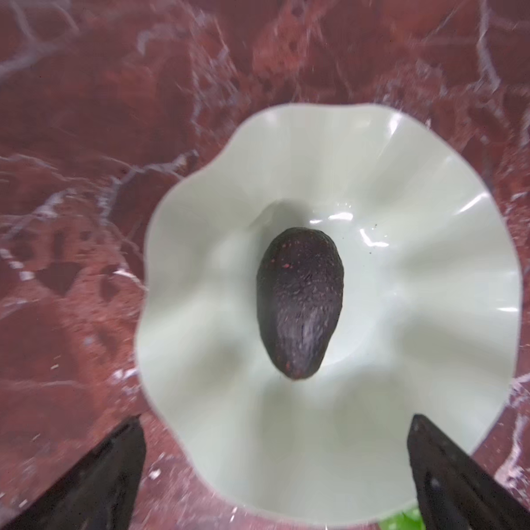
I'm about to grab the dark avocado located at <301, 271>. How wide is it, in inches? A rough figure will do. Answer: That'd be about 2 inches.
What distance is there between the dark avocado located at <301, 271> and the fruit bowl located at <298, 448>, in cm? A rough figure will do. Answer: It's about 11 centimeters.
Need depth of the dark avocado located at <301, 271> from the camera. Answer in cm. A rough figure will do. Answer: About 17 centimeters.
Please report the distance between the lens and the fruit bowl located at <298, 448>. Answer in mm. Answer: Somewhere near 189 millimeters.
